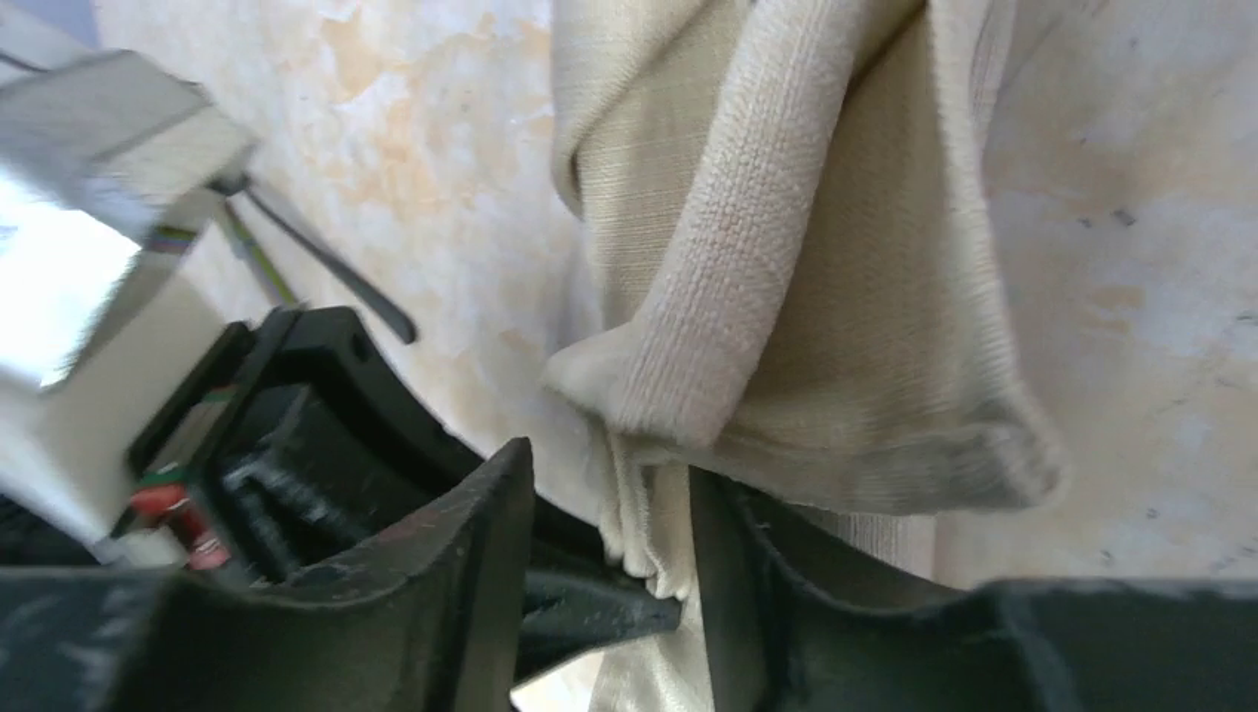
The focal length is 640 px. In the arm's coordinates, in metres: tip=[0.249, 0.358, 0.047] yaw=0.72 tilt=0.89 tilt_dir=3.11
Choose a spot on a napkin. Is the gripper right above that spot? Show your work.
Napkin: pixel (831, 297)
Going straight down, the gripper lands at: (691, 412)
Error right in the picture ≈ 0.042 m
Error up in the picture ≈ 0.039 m
Picture right, in the arm's axes = (cos(yaw), sin(yaw)) = (cos(0.72), sin(0.72)) = (0.752, 0.659)
Picture up, in the arm's axes = (-sin(yaw), cos(yaw)) = (-0.659, 0.752)
Move = error right × picture right + error up × picture up = 0.042 × (0.752, 0.659) + 0.039 × (-0.659, 0.752) = (0.006, 0.057) m
New position = tip + move = (0.249, 0.358) + (0.006, 0.057) = (0.255, 0.415) m
Length of the move = √(0.006² + 0.057²) = 0.057 m
Lined up (within 0.02 m)? 0.057 ≥ 0.02, so no
